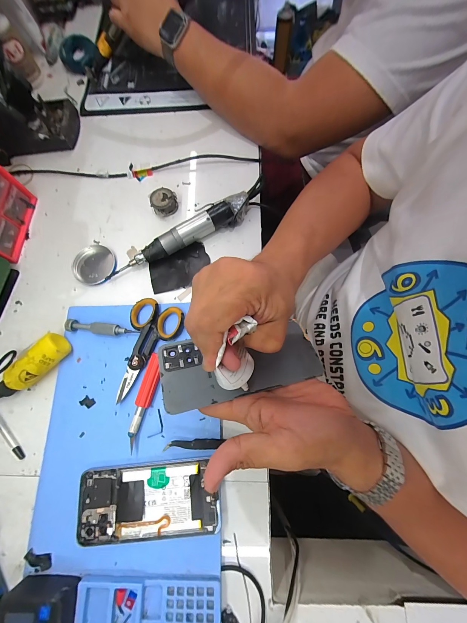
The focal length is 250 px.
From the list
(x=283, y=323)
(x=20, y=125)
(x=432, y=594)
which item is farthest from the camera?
(x=20, y=125)

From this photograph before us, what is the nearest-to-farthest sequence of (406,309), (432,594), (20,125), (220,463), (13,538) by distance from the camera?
(220,463), (406,309), (432,594), (13,538), (20,125)

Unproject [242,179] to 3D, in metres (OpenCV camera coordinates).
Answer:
(0.016, -0.231, 0.437)

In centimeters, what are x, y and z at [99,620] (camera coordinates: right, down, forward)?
(-14.1, 32.7, 26.3)

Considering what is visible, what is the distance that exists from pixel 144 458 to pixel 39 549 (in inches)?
5.91

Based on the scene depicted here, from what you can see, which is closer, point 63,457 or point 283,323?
point 283,323

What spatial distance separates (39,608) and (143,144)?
25.65 inches

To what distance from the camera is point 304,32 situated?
1.290 metres

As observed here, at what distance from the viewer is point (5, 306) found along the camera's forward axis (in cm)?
38.5

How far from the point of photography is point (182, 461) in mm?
299

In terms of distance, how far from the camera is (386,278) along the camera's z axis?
25.6cm

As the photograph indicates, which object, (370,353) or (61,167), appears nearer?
(370,353)

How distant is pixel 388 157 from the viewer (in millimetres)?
278

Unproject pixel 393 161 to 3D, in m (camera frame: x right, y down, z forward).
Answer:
(0.177, -0.166, 0.275)

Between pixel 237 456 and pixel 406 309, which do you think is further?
pixel 406 309

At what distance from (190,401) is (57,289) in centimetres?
30.8

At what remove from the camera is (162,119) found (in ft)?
1.560

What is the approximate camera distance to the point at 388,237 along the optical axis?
0.880ft

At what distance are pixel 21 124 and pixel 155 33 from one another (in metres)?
0.282

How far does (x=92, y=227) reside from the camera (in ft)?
1.346

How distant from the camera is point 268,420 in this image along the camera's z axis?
0.198 m

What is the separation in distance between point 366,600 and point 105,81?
0.919 meters

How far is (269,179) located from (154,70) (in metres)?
0.338
